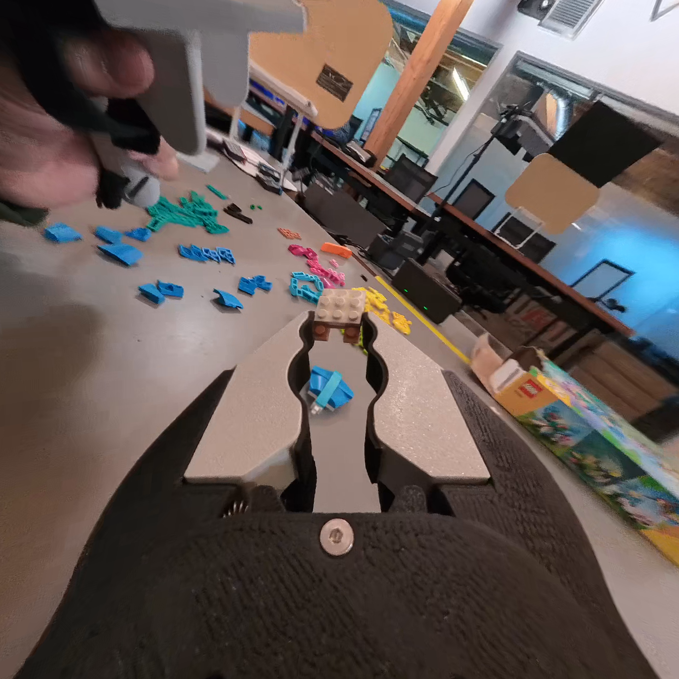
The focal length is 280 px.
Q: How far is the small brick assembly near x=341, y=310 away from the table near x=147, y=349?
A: 0.131 m
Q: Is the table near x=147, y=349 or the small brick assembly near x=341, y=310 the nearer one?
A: the small brick assembly
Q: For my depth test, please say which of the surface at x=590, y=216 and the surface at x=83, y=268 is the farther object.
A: the surface at x=590, y=216
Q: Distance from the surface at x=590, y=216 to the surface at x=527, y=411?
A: 3.754 m
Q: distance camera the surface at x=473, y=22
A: 3.202 m
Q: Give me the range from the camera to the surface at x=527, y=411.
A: 0.387 m
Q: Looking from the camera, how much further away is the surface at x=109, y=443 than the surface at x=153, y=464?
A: 0.068 m
